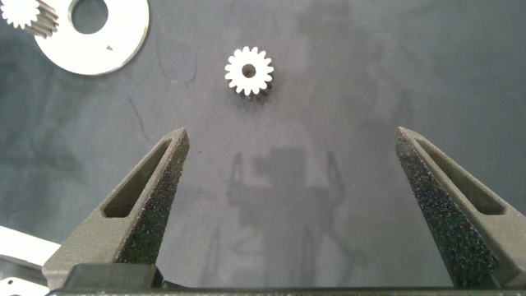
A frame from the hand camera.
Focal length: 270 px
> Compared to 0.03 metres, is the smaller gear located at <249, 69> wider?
Yep
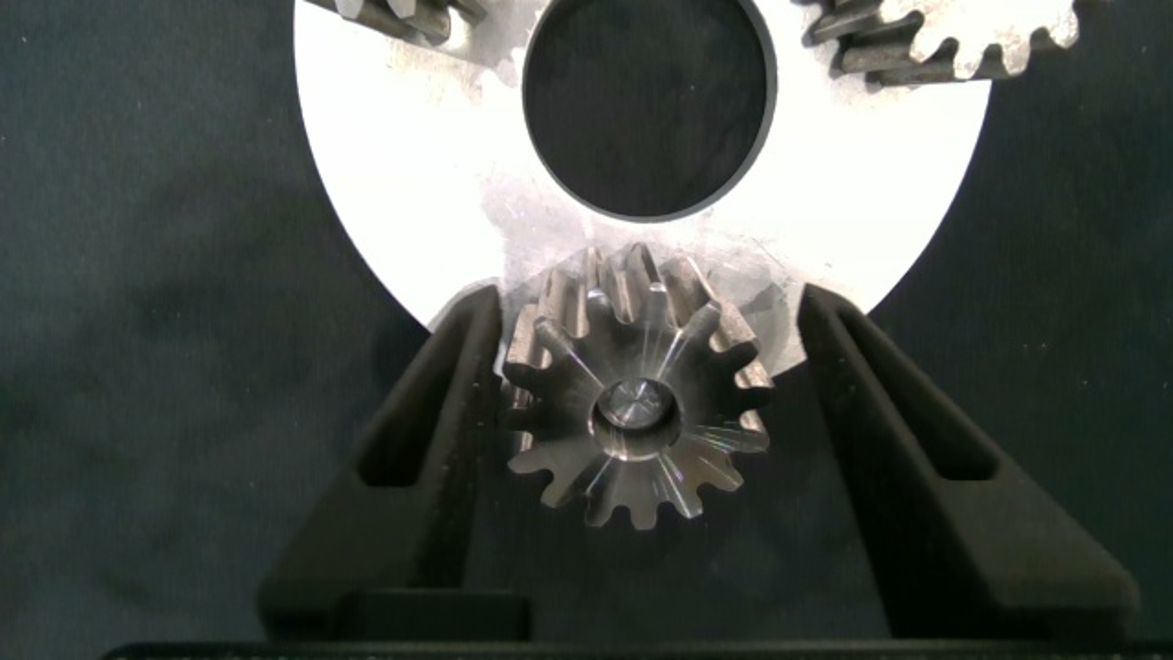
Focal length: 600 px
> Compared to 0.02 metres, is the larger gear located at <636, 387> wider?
Yep
